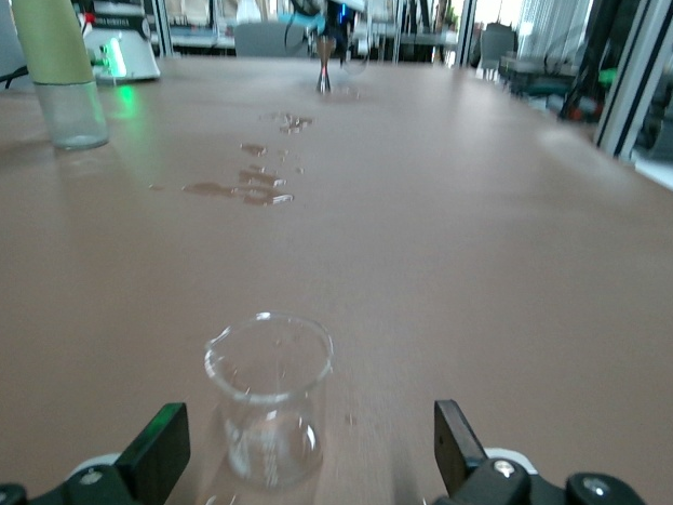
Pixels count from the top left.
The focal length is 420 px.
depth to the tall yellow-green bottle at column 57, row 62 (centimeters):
52.3
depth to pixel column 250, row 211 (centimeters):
42.3
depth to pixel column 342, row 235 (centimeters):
38.3
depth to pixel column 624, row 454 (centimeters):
19.7
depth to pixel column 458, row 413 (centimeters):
13.4
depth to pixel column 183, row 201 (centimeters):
43.9
